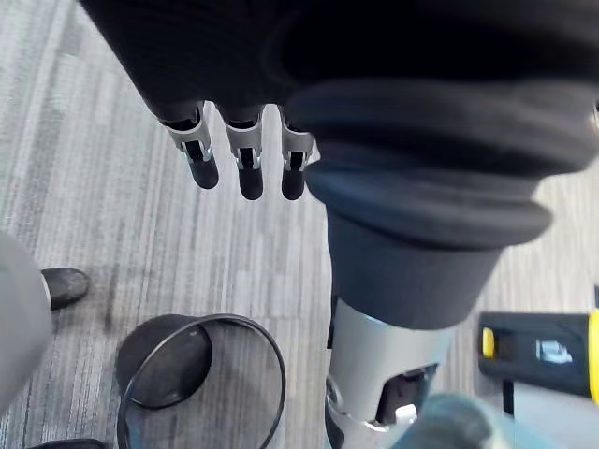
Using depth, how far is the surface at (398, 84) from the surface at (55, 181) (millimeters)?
About 616 mm apart.

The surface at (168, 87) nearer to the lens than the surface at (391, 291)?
no

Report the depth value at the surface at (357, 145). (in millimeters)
That's 53 mm.

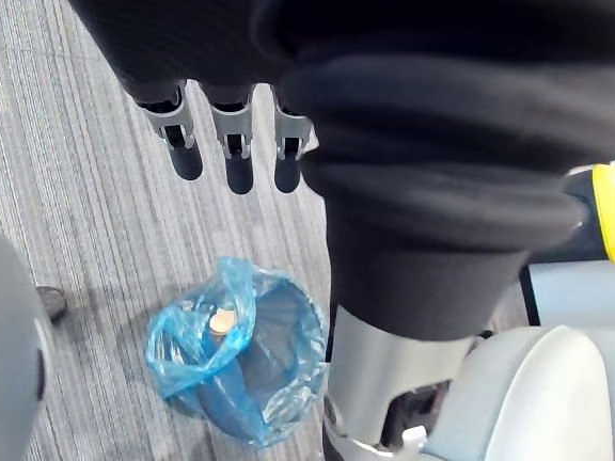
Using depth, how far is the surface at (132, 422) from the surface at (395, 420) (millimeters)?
About 620 mm apart.

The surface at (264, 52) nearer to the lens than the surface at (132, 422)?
yes

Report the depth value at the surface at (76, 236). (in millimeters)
That's 522 mm.

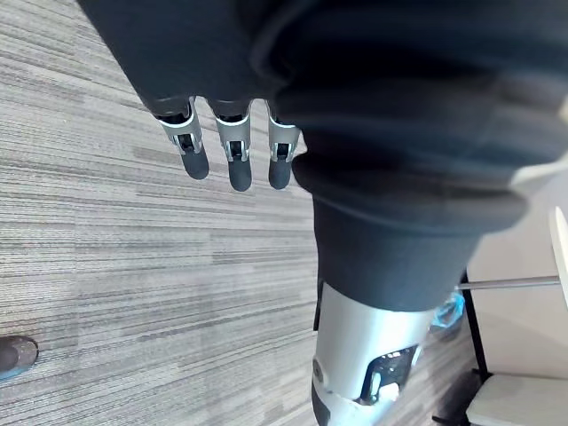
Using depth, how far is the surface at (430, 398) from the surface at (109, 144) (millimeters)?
About 1431 mm apart.

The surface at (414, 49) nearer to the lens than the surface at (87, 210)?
yes

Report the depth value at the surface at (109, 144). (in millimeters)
That's 538 mm.

